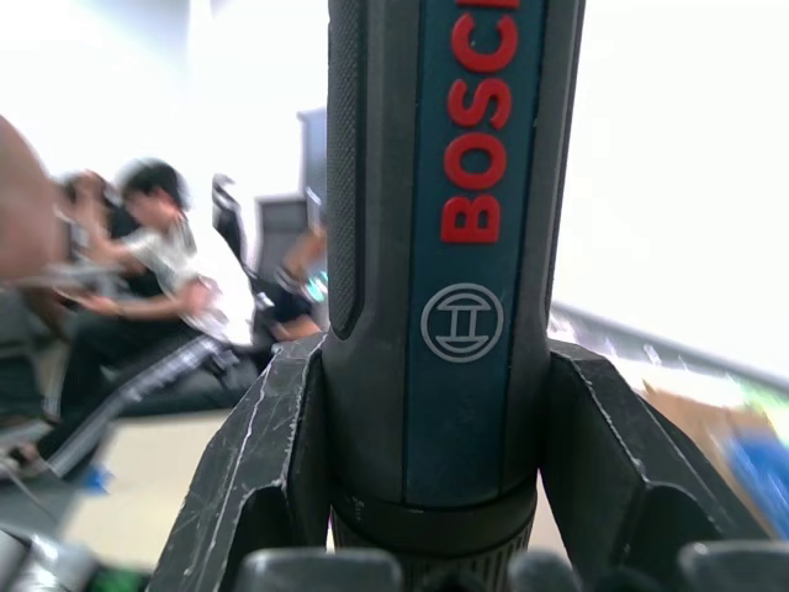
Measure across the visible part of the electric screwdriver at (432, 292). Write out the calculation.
Real size ≈ 3.2 cm
Edge pixels: (329, 290), (548, 295)
Apparent size = √((548 − 329)² + (295 − 290)²) = 219 px
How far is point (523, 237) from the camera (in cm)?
6.5
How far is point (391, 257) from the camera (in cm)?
6.3
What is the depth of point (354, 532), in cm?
7.9
